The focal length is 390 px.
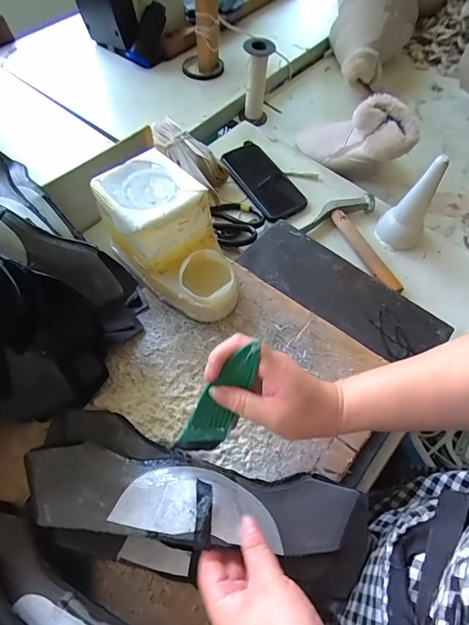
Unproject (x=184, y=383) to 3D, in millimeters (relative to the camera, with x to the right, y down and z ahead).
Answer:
(-59, 86, 461)

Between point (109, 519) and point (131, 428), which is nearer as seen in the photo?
point (109, 519)

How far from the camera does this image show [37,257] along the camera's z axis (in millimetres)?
386

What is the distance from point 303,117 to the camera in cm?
78.4

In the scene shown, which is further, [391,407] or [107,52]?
[107,52]

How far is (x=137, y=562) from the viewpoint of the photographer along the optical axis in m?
0.364

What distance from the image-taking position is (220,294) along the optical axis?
1.545ft

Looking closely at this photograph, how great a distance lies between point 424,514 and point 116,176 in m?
0.481

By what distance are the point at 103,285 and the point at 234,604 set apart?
313 millimetres

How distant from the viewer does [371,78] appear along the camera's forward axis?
766 mm

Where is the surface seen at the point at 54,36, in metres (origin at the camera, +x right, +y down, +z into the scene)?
(-0.408, -0.623, 0.870)

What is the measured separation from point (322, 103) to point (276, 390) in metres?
0.712

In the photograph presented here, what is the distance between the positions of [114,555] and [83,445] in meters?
0.107

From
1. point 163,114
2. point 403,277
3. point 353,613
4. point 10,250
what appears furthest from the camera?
point 163,114

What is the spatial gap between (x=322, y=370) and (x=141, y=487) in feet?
0.810

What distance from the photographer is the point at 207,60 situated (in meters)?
0.808

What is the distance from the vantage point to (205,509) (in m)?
0.332

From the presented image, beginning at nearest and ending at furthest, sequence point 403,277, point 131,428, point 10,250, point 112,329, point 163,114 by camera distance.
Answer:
1. point 10,250
2. point 131,428
3. point 112,329
4. point 403,277
5. point 163,114

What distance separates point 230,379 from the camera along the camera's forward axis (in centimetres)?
34.2

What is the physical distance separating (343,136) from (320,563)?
62.0 cm

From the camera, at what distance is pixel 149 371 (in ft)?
1.539

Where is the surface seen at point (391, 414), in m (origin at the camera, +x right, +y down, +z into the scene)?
(0.138, 0.089, 0.339)
